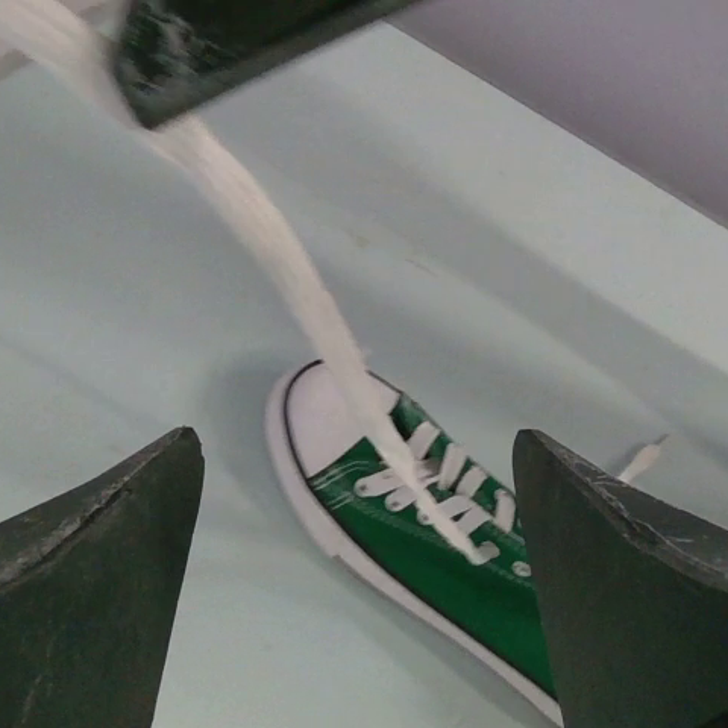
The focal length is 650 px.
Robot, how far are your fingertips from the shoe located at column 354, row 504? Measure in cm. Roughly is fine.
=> 19
